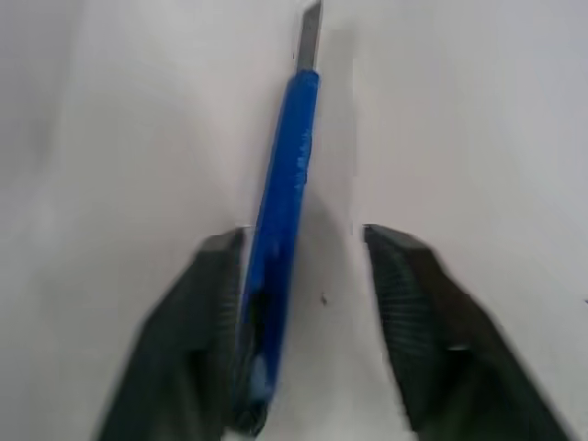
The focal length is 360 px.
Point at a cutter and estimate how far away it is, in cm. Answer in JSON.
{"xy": [286, 203], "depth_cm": 11.3}
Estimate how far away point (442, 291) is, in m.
0.068
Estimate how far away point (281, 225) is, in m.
0.107
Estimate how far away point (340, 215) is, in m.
0.126
